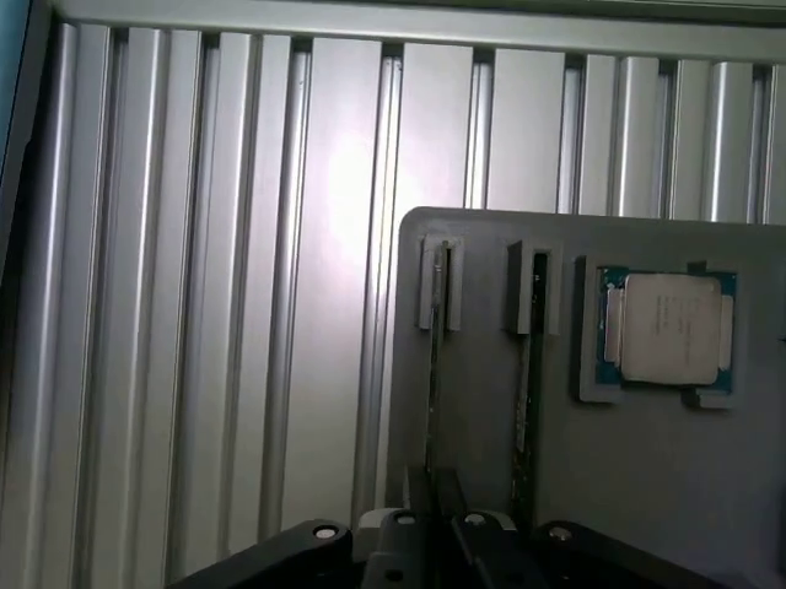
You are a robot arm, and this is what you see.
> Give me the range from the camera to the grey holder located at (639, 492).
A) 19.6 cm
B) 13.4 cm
A)
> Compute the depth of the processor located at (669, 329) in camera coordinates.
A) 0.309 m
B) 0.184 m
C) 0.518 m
B)
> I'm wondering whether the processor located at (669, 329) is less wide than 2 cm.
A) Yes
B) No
B)
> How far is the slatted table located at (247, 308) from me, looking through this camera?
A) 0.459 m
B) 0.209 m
B)
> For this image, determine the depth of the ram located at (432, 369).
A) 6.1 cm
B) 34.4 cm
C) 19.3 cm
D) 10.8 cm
C)
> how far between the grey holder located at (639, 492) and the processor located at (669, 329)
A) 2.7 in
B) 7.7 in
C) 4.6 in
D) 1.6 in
A)
